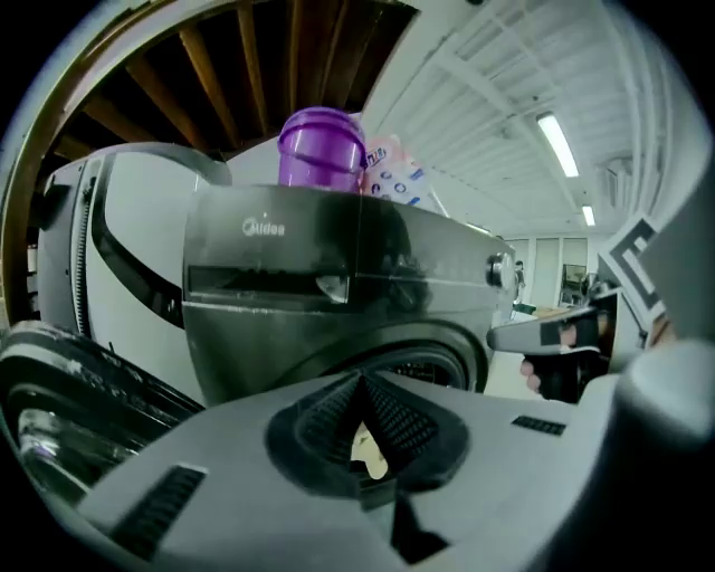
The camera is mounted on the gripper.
Prompt: What depth would a depth sensor at the camera report for the spot at pixel (508,310)?
Response: roughly 0.290 m

Prompt: Can you tell how far the spot at pixel (466,274) is from the camera?
Response: roughly 0.229 m

Prompt: Depth of the spot at pixel (447,160) from the viewer?
Response: roughly 2.079 m

Prompt: How far does the spot at pixel (346,208) sit from the spot at pixel (508,310)?
Response: roughly 0.383 m

Prompt: How far does the spot at pixel (346,208) lie from the point of view of this shot?
Response: roughly 0.172 m

Prompt: does the spot at pixel (336,186) sit further than 0.2 m away from the lens
Return a boolean.
Response: true

